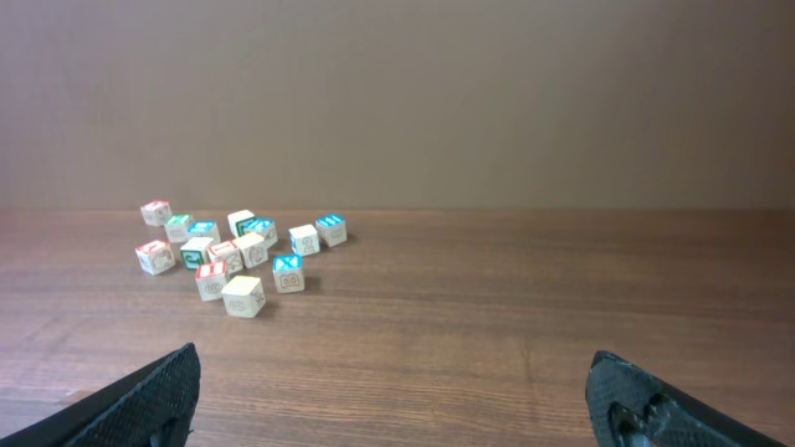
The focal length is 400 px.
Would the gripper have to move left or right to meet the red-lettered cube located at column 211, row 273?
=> Left, no doubt.
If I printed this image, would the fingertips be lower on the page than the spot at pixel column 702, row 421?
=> No.
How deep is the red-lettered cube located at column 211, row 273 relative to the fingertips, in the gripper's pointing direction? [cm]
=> 30.0 cm or so.
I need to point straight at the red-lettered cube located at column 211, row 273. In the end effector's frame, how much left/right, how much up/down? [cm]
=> You'd move 19.9 cm to the left and 16.1 cm down.
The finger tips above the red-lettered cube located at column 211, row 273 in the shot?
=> No.
